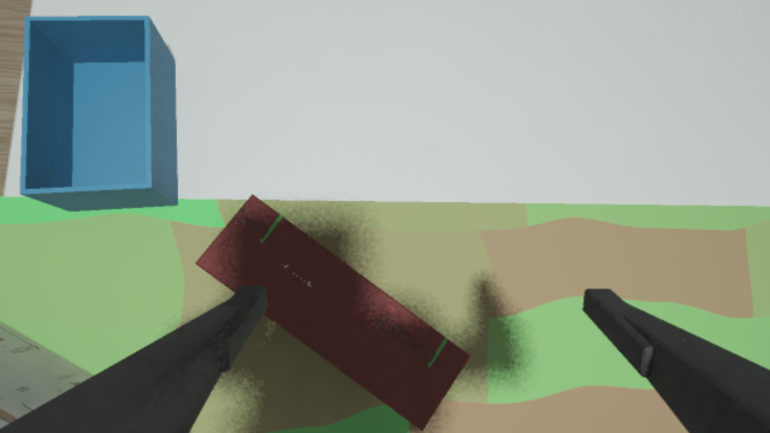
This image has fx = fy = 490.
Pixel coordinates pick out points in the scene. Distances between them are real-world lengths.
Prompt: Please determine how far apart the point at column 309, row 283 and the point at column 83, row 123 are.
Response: 177 mm.

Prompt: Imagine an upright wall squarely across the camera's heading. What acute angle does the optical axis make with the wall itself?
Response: 12°.

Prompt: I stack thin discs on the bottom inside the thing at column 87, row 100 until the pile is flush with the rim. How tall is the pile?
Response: 44 mm.

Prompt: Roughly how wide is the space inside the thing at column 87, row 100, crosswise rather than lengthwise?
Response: 52 mm.

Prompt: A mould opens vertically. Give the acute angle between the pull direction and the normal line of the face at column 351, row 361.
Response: 0°.

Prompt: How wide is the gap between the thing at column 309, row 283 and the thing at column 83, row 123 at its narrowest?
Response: 47 mm.

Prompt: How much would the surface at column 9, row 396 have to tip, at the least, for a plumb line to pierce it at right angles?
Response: 90°.

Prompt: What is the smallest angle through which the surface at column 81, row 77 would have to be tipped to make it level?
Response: 0°.

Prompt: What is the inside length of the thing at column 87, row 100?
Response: 84 mm.

